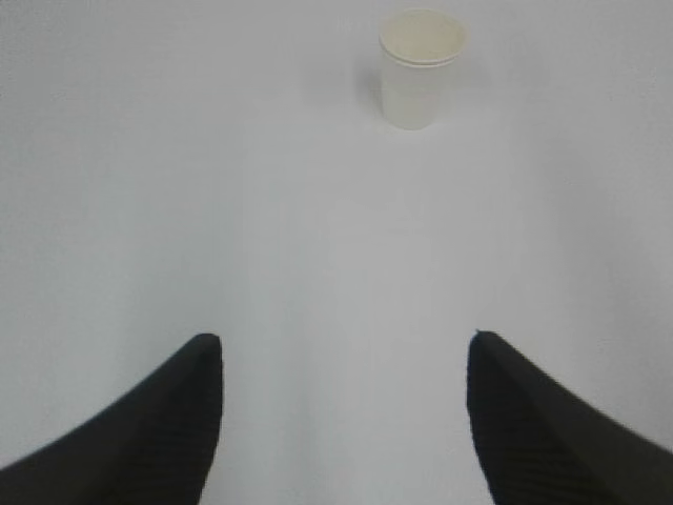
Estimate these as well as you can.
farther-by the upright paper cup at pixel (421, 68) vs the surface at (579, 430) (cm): 34.7
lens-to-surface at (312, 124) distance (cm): 50.2
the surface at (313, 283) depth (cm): 40.9
